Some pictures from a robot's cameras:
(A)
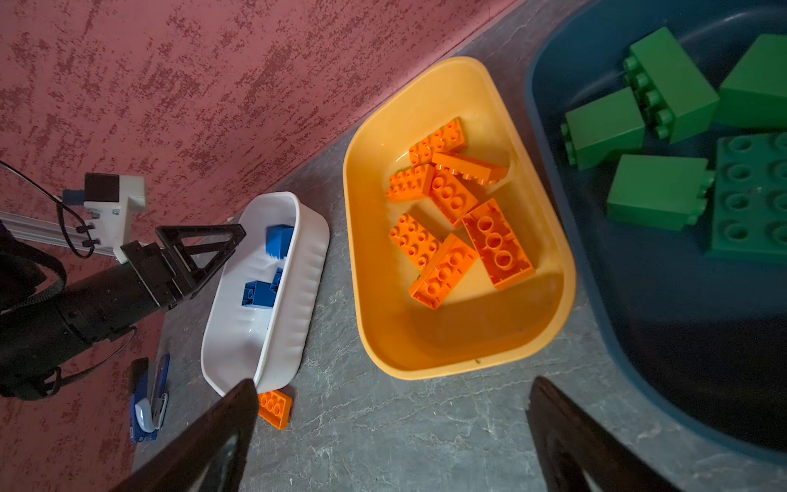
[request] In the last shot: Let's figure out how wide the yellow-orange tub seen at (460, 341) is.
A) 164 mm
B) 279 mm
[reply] A) 164 mm
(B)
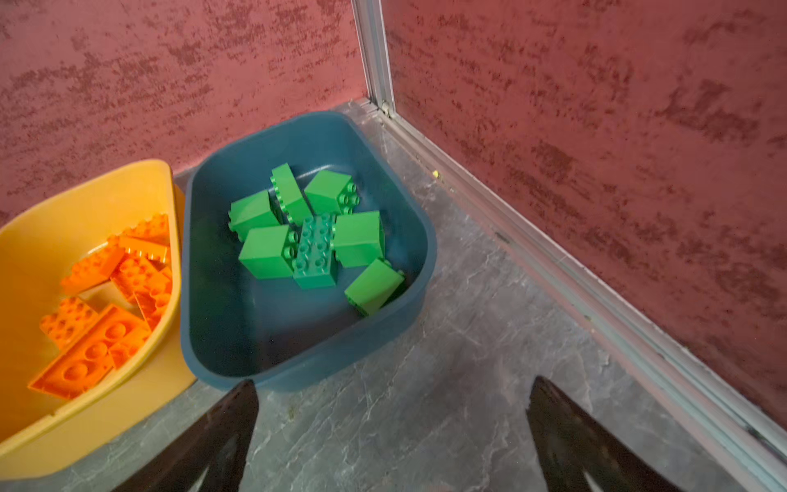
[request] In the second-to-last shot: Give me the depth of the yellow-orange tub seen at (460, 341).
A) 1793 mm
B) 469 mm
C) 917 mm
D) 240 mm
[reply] D) 240 mm
